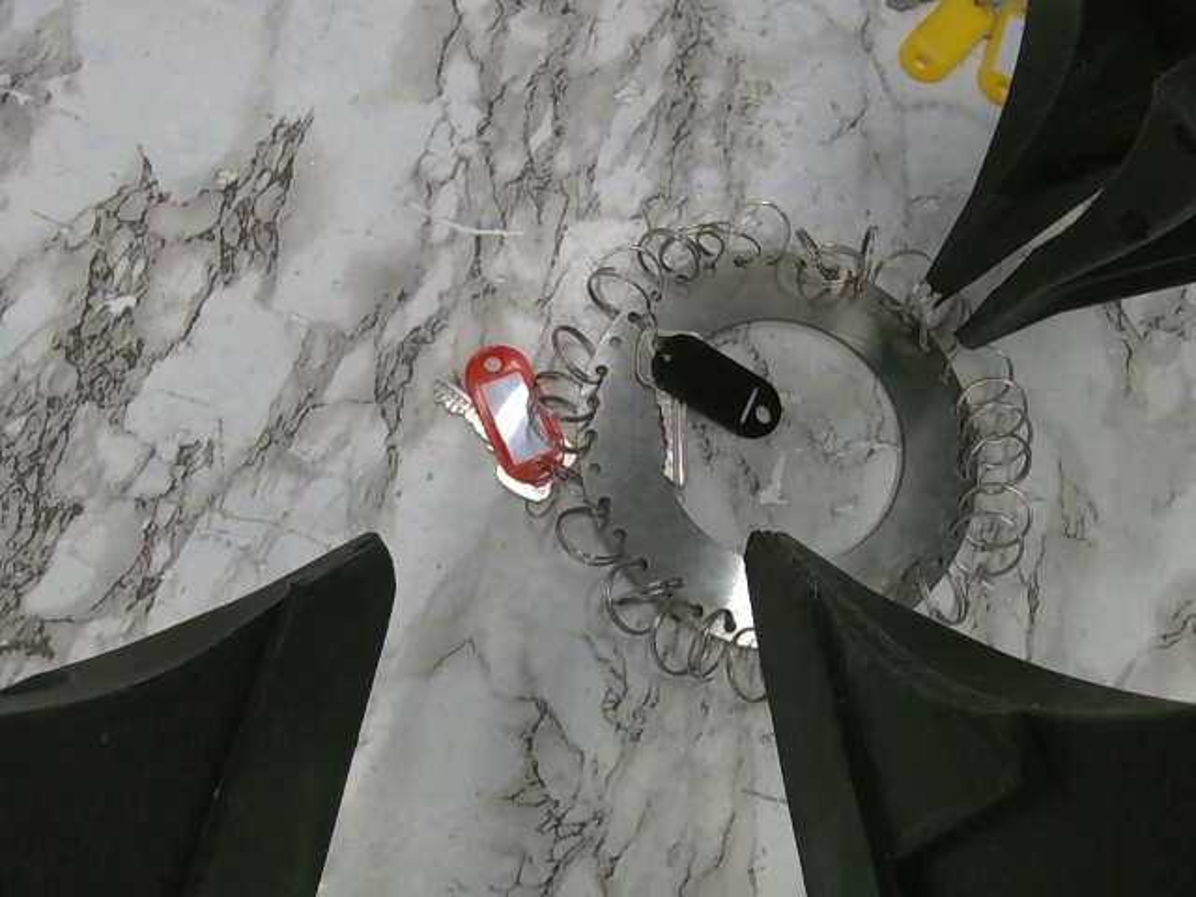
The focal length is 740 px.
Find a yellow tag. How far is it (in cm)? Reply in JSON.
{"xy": [927, 66], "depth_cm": 29.2}
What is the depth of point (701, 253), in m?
0.263
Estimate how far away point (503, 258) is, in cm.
25.5
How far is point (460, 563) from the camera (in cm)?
23.0
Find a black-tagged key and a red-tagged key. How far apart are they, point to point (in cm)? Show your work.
Black-tagged key: at (692, 369), depth ≈ 24.5 cm
Red-tagged key: at (499, 378), depth ≈ 24.3 cm
Offset across the image ≈ 6.4 cm
Depth offset = 24.5 - 24.3 = 0.2 cm
Distance = √(offset across the image² + depth offset²) = √(6.4² + 0.2²) = 6.4 cm
